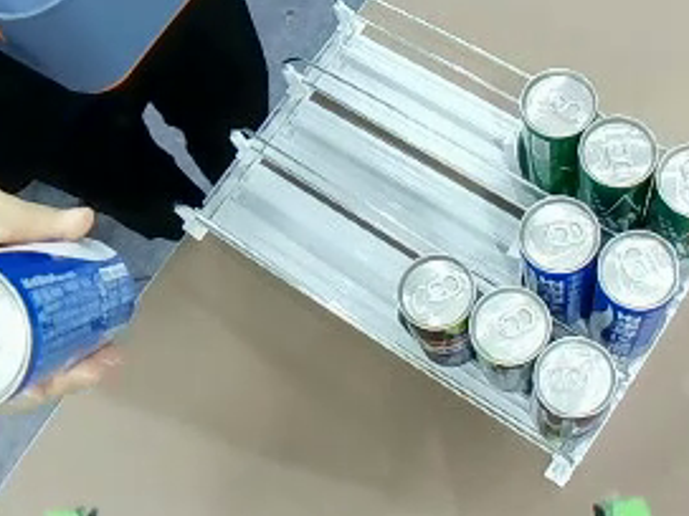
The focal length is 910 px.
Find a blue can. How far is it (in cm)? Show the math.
Position in the image: (558, 226)
Opposite edges: (523, 261), (594, 261)
Span in the image = 594 - 523 = 71 px
Actual span ≈ 4.4 cm
Depth = focal length * actual span / span in the image = 910 * 4.4 / 71 = 56.4 cm
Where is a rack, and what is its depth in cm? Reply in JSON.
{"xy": [383, 158], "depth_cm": 75.3}
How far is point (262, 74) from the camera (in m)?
1.220
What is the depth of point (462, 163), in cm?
73.6
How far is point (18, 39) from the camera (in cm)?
48.9
